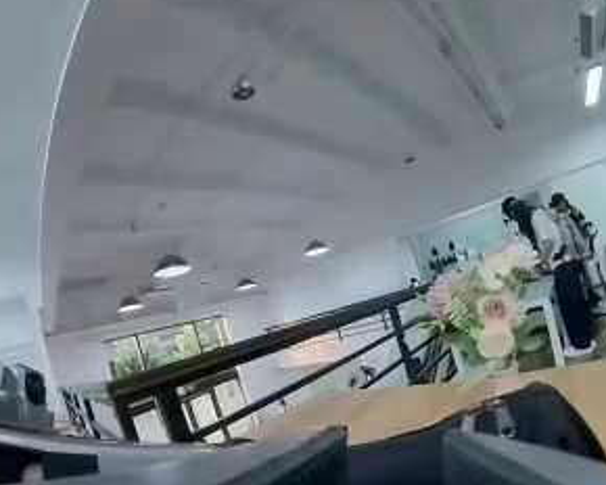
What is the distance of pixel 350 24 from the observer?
2.764 meters

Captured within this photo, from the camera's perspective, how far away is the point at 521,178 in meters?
4.642

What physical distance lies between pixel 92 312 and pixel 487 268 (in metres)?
6.888

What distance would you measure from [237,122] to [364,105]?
1668 millimetres

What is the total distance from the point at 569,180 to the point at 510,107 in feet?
5.258

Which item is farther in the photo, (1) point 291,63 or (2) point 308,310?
(2) point 308,310

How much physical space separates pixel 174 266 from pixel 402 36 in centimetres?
405.6

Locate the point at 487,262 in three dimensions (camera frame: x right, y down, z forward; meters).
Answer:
(0.215, 0.020, 0.326)

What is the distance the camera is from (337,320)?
152.9 centimetres

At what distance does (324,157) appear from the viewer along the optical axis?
5180 millimetres

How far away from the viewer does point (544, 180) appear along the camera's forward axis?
433.1 centimetres

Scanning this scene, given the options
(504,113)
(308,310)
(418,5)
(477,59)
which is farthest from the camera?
(308,310)

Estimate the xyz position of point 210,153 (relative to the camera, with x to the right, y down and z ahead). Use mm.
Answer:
(-1267, -1190, 4315)

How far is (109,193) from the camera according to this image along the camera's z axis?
4.139 metres

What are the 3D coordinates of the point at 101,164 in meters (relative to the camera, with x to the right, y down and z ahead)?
(-2.519, -0.983, 3.785)

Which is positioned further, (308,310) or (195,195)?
(308,310)

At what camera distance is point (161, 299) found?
20.574 feet

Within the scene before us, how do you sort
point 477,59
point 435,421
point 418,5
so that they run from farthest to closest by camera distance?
point 477,59
point 418,5
point 435,421

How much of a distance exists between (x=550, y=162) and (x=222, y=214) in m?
5.845

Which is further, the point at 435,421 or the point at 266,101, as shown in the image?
the point at 266,101

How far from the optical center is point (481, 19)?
2.636m

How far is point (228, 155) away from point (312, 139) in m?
1.223

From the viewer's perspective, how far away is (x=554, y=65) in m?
3.205
